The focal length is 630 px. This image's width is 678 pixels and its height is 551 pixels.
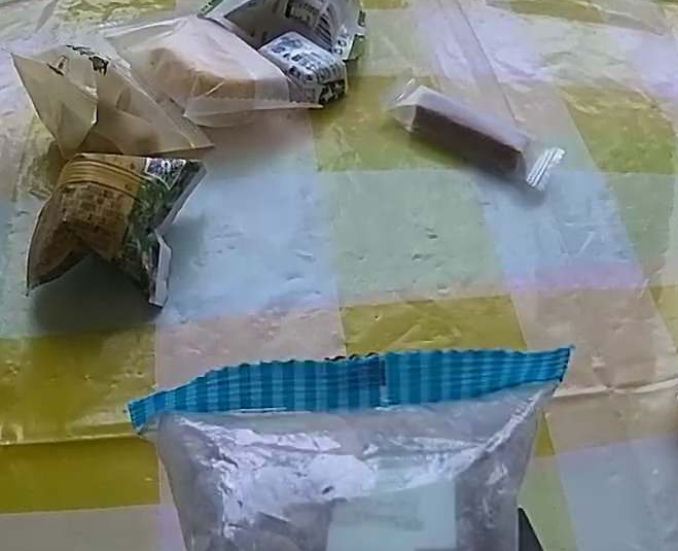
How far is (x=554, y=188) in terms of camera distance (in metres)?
0.23

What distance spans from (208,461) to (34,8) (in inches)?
11.44

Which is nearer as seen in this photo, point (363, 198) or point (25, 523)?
point (25, 523)

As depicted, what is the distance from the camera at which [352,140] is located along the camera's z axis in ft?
0.77

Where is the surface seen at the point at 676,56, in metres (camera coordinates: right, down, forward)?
(0.183, -0.127, 0.301)

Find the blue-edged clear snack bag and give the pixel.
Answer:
(347,514)

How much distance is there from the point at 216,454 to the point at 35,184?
164 millimetres

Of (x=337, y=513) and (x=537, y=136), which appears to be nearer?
(x=337, y=513)

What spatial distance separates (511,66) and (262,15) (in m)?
0.11

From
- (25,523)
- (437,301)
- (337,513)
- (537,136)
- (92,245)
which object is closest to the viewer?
(337,513)

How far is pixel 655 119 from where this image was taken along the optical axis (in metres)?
0.27

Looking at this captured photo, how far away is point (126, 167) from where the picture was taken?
17.9 centimetres

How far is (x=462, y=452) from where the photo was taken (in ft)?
0.31

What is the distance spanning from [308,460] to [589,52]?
0.28 meters

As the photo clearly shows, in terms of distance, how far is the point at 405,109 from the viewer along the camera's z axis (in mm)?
238

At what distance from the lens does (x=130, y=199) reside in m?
0.18

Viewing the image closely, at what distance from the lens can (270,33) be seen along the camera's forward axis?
0.25m

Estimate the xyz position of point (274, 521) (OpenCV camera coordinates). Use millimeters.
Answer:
(-10, 36, 87)
